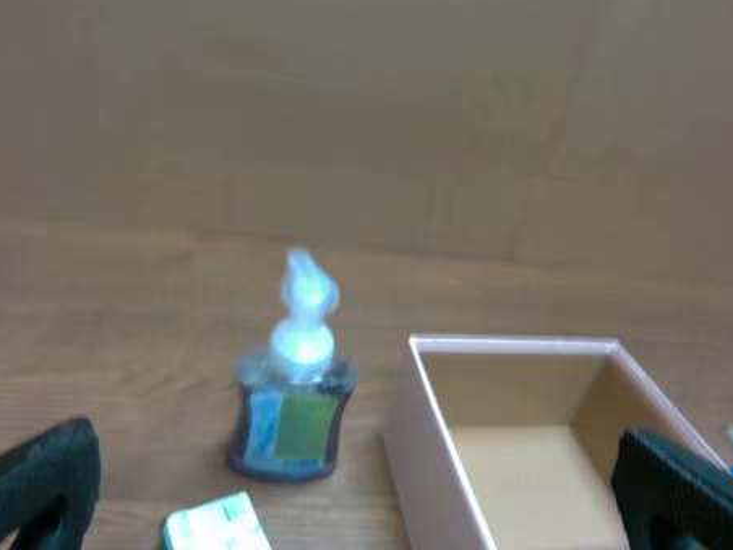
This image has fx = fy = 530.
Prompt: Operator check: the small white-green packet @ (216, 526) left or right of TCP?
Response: Relative to the end effector, the small white-green packet @ (216, 526) falls on the left.

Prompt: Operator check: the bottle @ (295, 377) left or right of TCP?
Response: Relative to the end effector, the bottle @ (295, 377) falls on the left.

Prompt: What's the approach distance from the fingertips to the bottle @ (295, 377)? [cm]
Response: The axial distance from the jaws to the bottle @ (295, 377) is 19.4 cm.

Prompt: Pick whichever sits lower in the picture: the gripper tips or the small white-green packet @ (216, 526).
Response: The small white-green packet @ (216, 526) is lower in the picture.

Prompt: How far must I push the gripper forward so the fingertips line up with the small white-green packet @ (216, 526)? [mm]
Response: In the gripper's forward direction, the gap from the tips to the small white-green packet @ (216, 526) measures 144 mm.

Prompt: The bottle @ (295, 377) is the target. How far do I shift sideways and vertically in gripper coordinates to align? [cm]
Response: To line the gripper up with the bottle @ (295, 377) in its own frame, it should move 4.0 cm left and 13.9 cm down.

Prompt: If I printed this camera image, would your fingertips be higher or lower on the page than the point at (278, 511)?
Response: The fingertips are higher in the camera image.

